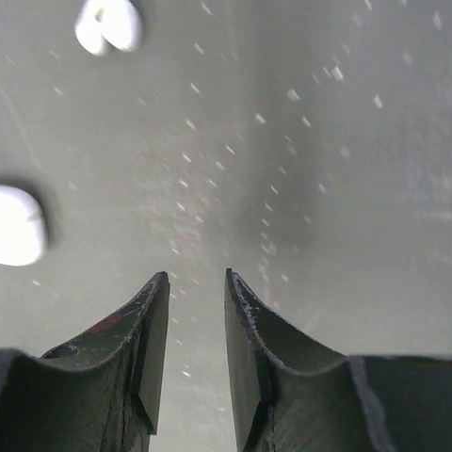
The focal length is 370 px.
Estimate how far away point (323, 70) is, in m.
0.136
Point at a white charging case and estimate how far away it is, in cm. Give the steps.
Pixel: (0, 221)
Edges: (0, 185), (0, 263)
Size in pixels = 263 - 185 = 78 px
True size ~ 4.3 cm
Distance = focal length * true size / size in pixels = 370 * 4.3 / 78 = 20.4 cm
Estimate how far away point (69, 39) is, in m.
0.169
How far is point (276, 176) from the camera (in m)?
0.156
